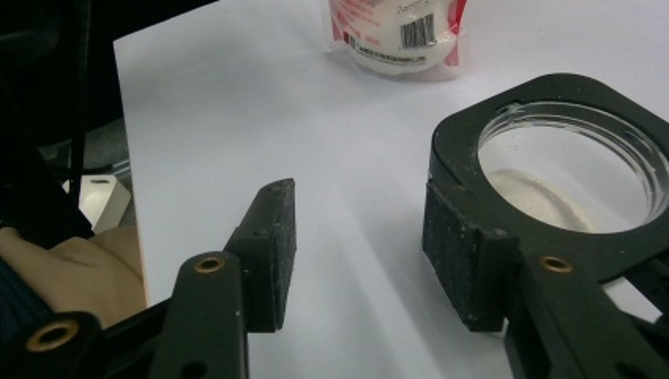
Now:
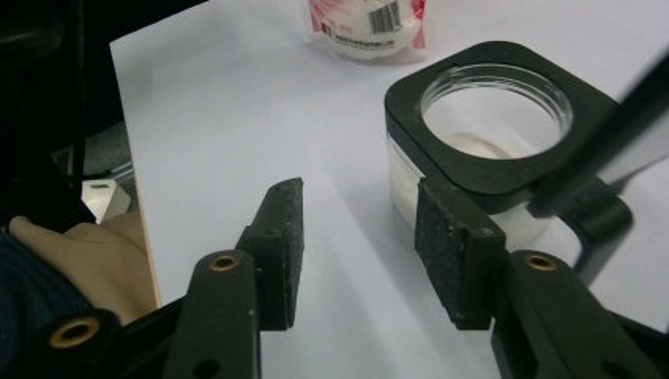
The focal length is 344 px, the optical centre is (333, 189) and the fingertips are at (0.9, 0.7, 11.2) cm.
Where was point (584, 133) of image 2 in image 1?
out of view
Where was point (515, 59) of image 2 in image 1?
[590, 98]
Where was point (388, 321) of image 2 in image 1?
out of view
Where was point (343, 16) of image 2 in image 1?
[370, 27]
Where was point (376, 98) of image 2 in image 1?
[402, 119]
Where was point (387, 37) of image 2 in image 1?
[418, 52]
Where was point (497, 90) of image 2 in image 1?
[563, 131]
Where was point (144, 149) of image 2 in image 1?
[143, 161]
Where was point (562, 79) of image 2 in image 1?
[653, 127]
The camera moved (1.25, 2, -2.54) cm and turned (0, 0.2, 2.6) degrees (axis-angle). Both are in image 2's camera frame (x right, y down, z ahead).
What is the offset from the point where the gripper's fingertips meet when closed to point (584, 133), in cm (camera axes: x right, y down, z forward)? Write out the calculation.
Match in image 1: out of view, so can't triangulate
Depth ≈ 12.3 cm
Right of the camera = (x − centre x) × depth / focal length = (584 − 333) × 12.3 / 344 = 9.0 cm
Down from the camera = (y − centre y) × depth / focal length = (133 − 189) × 12.3 / 344 = -2.0 cm
Offset = (right, down, depth) − fingertips = (9.0, -2.0, 12.3) − (0.9, 0.7, 11.2) = (8.1, -2.7, 1.1) cm
Would closing now pinch that exact spot? no
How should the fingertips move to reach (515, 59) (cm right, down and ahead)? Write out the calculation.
Match in image 1: (590, 98)
Lens distortion: small
Corrected for the turn = (590, 98) rotated by (0, -0.2, -2.6) degrees = (584, 87)
Parallax in x = 584 − 515 = 69 px
Pixels from centre = 584 − 333 = 251 px
Depth = (focal length × move right − pixels from centre × move ahead) / parallax = (344 × 1.25 − 251 × (-2.54)) / 69 = (430 − (-637.54)) / 69 = 1067.54 / 69 = 15.5 cm
Right of the camera = (x − centre x) × depth / focal length = (515 − 333) × 15.5 / 344 = 8.2 cm
Down from the camera = (y − centre y) × depth / focal length = (59 − 189) × 15.5 / 344 = -5.9 cm
Offset = (right, down, depth) − fingertips = (8.2, -5.9, 15.5) − (0.9, 0.7, 11.2) = (7.3, -6.6, 4.3) cm
Would closing now pinch that exact spot? no
